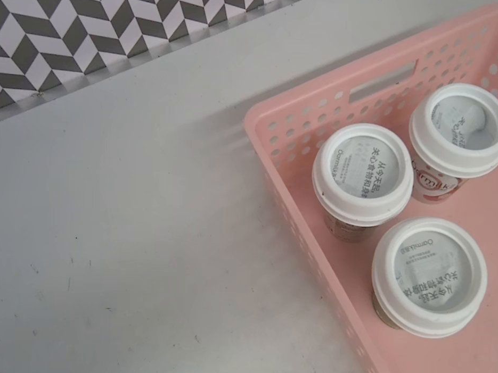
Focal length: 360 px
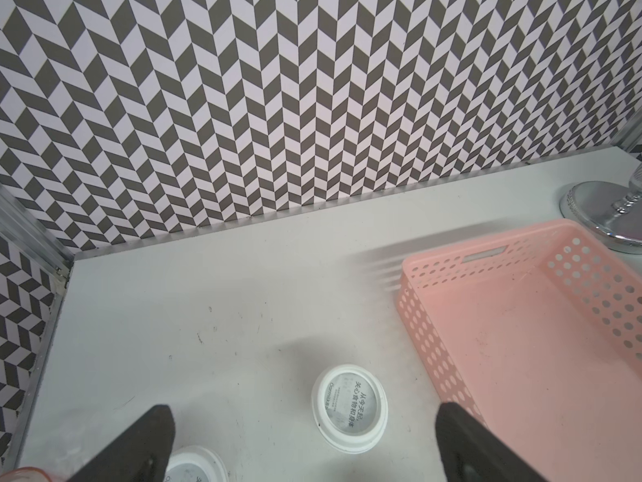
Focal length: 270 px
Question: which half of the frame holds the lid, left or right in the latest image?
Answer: Left

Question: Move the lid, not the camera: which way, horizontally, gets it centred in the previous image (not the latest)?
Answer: Left

